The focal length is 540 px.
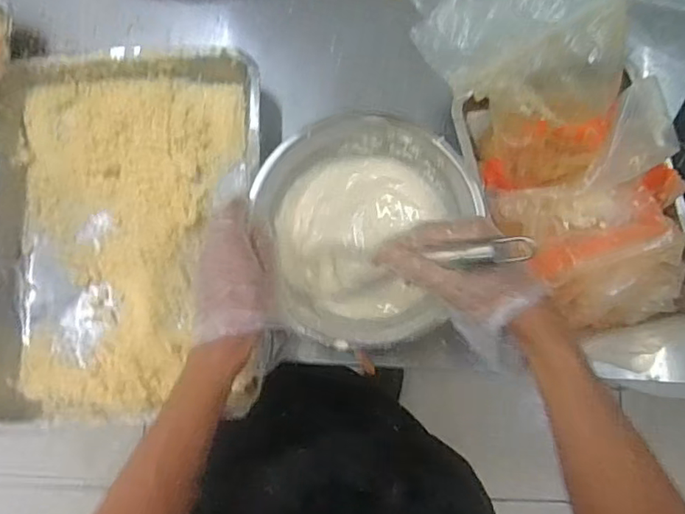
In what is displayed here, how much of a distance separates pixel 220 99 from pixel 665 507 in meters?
0.563

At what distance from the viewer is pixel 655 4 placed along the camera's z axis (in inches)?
24.16

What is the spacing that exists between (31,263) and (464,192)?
463 millimetres

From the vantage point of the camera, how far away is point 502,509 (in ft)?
1.919

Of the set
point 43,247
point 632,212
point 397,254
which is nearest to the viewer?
point 397,254

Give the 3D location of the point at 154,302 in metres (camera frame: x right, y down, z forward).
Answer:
(-0.204, 0.048, 0.604)

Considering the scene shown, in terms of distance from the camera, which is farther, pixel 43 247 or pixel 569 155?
pixel 43 247

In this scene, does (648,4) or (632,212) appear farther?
(648,4)

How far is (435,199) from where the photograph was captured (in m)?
0.587

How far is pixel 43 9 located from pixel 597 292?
71.9cm

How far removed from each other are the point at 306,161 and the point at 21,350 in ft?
1.142

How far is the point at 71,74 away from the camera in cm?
60.6

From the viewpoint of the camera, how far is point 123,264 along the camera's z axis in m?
0.608

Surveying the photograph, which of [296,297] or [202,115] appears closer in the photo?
[296,297]

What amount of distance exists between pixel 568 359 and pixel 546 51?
263 mm

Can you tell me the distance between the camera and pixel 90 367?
57.8cm

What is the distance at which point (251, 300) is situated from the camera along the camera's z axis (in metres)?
0.481

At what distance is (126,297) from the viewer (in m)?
0.604

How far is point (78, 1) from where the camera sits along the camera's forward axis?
669mm

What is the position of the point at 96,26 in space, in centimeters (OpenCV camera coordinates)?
(-30.0, -28.2, 66.6)

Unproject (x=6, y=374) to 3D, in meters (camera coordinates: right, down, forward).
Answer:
(-0.334, 0.116, 0.564)

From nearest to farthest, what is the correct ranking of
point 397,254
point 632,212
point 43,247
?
point 397,254 → point 632,212 → point 43,247

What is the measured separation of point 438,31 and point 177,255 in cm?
36.0
